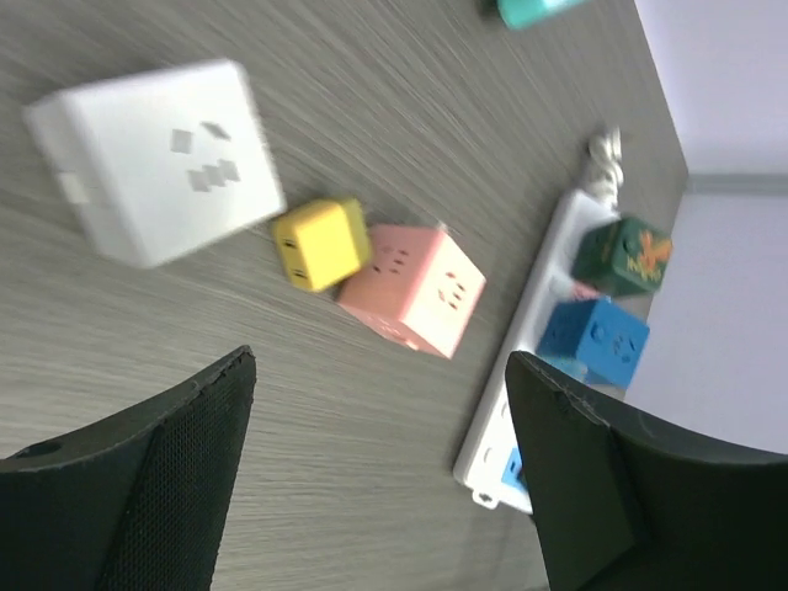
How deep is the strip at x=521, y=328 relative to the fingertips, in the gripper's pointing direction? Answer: 17.8 centimeters.
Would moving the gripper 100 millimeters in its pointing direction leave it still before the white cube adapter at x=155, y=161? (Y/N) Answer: N.
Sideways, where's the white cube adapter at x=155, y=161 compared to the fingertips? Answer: Left 7.5 centimeters.
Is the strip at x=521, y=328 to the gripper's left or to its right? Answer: Right.
